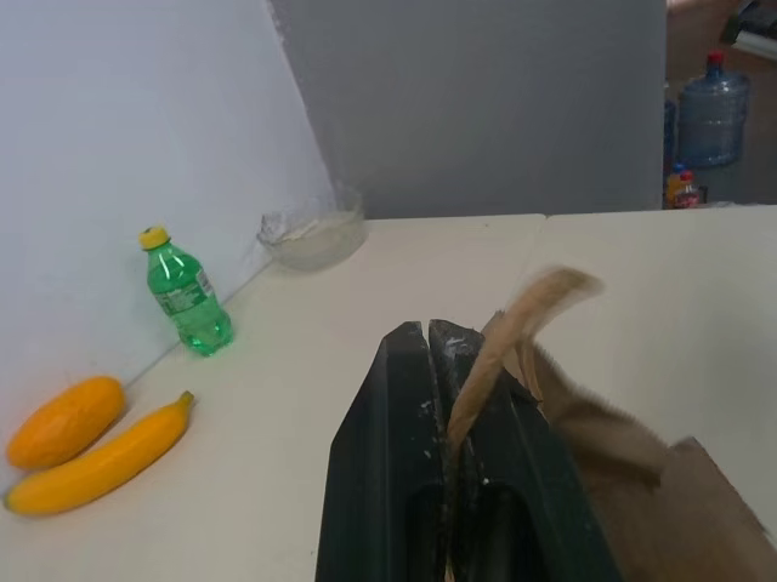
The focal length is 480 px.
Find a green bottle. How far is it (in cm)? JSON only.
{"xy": [179, 284], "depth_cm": 54.4}
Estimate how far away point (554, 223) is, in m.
0.624
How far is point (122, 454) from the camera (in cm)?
43.7
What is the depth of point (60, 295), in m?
0.513
